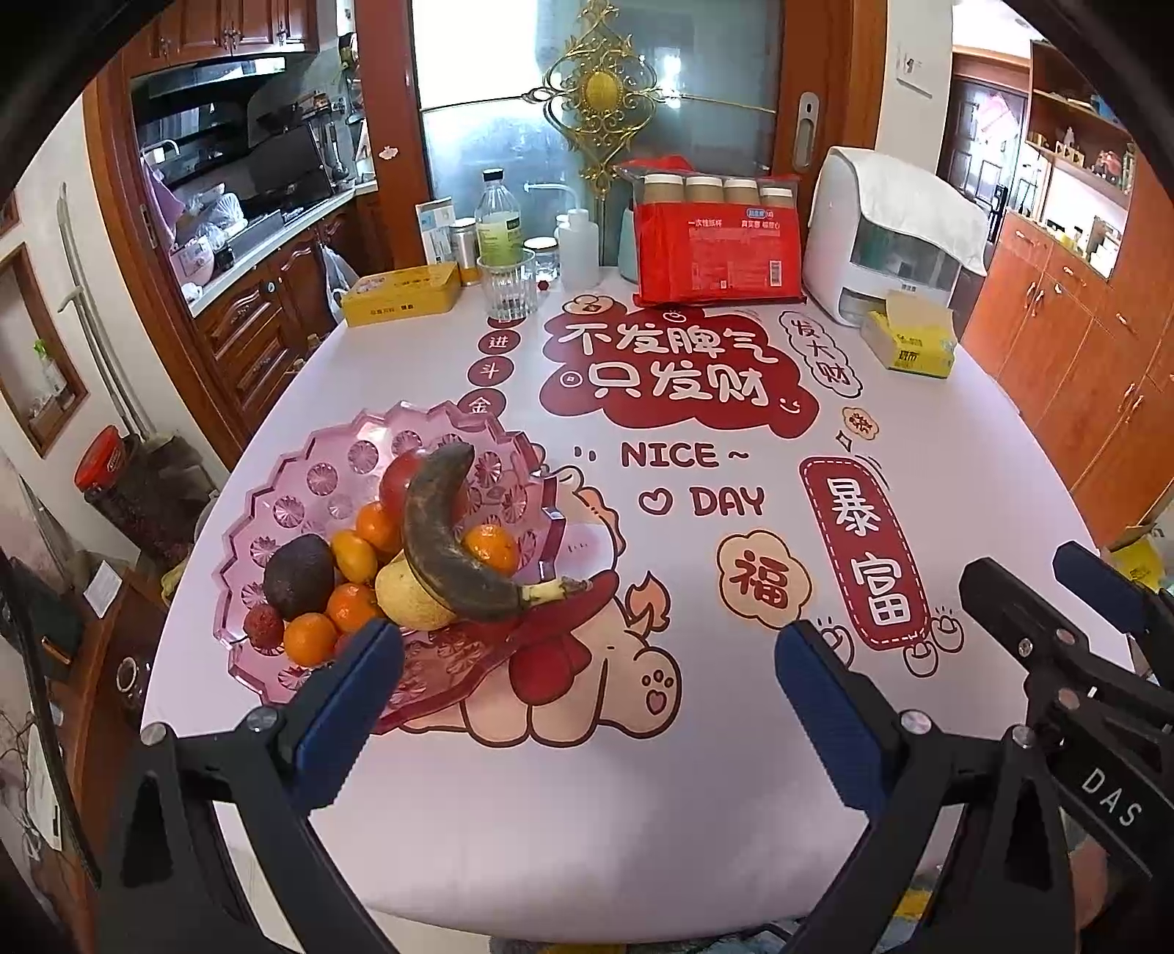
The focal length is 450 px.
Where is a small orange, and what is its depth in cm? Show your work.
Location: (486, 541)
Opposite edges: (470, 529), (518, 562)
Apparent size = √((518 - 470)² + (562 - 529)²) = 58 px
Real size ≈ 3.7 cm
Depth = focal length · real size / apparent size = 450 · 3.7 / 58 = 28.7 cm
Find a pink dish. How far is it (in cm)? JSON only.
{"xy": [315, 488], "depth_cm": 34.8}
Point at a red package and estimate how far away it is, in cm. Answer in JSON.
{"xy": [698, 253], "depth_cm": 55.6}
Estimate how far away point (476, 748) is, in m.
0.259
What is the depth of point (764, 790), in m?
0.233
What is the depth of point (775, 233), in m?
0.560
